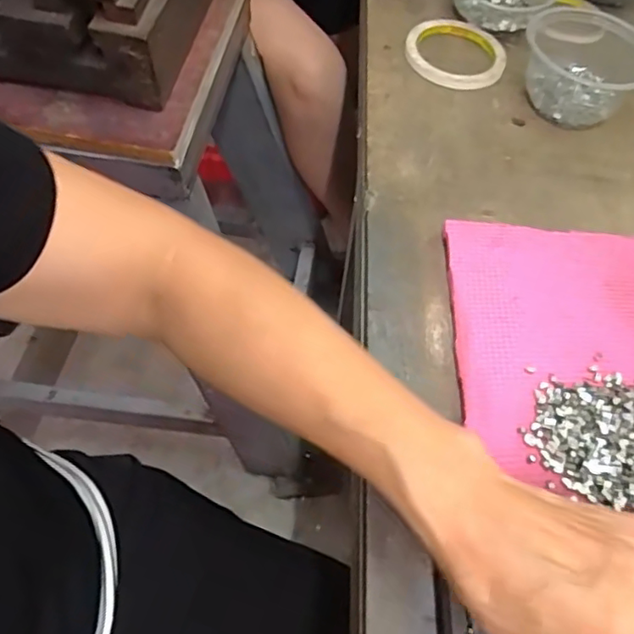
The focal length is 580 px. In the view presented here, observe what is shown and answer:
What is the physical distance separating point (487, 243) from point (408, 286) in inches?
2.66

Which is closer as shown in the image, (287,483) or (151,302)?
(151,302)

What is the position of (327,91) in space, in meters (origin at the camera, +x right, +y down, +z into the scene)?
(0.014, -0.296, 0.740)

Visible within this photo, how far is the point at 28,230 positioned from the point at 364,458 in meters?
0.181

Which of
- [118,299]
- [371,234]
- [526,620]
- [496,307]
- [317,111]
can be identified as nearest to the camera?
[526,620]

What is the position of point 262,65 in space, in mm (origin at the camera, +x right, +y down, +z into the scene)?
(-72, -333, 751)

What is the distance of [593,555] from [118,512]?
357 millimetres

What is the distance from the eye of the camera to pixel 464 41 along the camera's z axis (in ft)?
1.790

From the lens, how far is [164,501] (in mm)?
517

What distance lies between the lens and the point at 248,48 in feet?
2.375

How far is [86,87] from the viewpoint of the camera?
52.4cm

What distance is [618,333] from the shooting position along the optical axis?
0.379 metres

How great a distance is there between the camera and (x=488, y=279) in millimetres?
398

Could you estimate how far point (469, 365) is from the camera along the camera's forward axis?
37.2 centimetres

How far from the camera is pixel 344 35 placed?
884mm

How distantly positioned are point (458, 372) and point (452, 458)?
0.357 ft

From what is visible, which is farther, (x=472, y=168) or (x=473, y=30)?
(x=473, y=30)

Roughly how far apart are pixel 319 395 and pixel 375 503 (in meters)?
0.083

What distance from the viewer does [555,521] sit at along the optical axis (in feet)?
0.834

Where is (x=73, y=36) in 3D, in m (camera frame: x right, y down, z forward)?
(-0.200, -0.233, 0.482)

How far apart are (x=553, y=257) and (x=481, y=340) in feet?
0.314

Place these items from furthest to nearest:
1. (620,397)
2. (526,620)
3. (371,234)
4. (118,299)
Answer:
(371,234) → (620,397) → (118,299) → (526,620)

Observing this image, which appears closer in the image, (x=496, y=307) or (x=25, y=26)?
(x=496, y=307)
